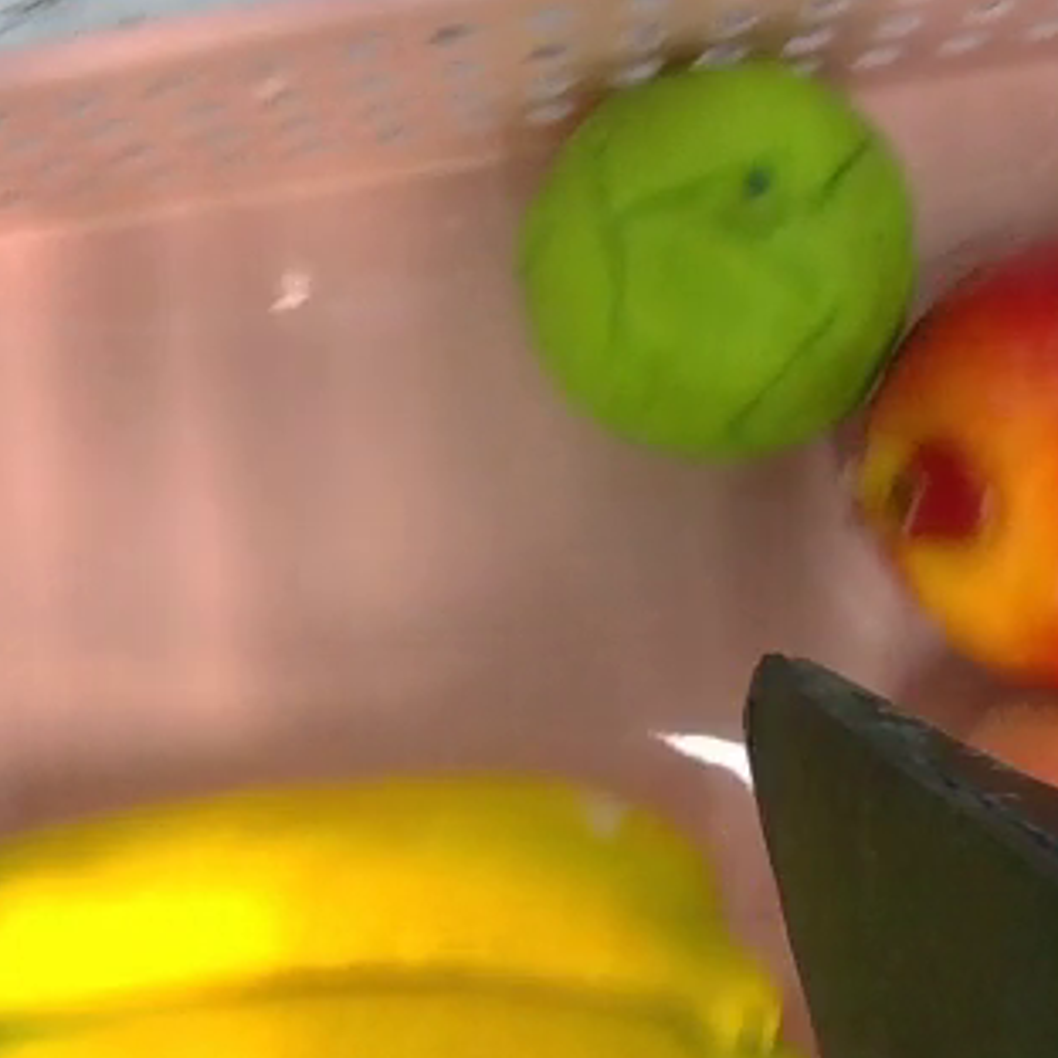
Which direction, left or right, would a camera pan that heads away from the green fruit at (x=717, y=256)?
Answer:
left
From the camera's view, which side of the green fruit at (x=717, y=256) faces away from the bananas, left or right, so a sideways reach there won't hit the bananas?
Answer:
right
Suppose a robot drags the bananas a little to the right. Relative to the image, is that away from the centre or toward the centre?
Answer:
toward the centre
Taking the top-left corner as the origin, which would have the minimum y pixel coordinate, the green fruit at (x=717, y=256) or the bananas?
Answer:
the green fruit
